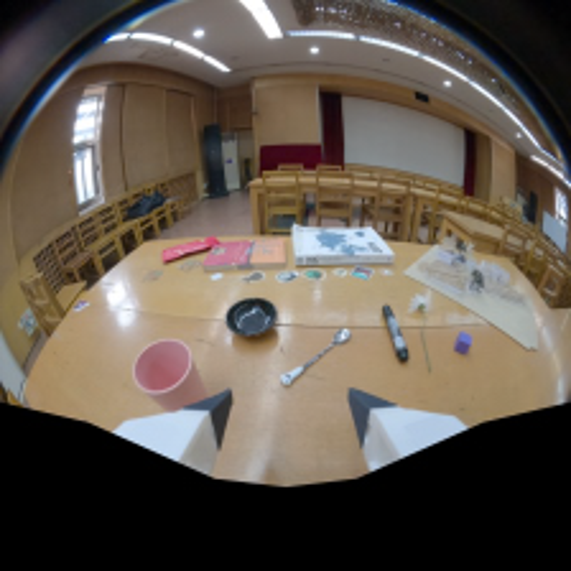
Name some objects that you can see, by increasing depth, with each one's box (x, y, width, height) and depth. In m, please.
1. pink cup: [133, 339, 73, 71], 0.252 m
2. purple cube: [454, 331, 18, 23], 0.307 m
3. black marker: [382, 306, 26, 56], 0.348 m
4. silver spoon: [280, 329, 72, 56], 0.369 m
5. white flower: [408, 291, 23, 23], 0.413 m
6. black bowl: [227, 298, 51, 38], 0.415 m
7. red book: [201, 240, 51, 30], 0.619 m
8. white box: [293, 224, 102, 41], 0.623 m
9. orange book: [250, 237, 38, 33], 0.623 m
10. red book: [163, 237, 56, 26], 0.715 m
11. wooden chair: [316, 171, 38, 56], 2.061 m
12. wooden chair: [263, 176, 43, 59], 2.214 m
13. wooden chair: [359, 178, 51, 64], 2.375 m

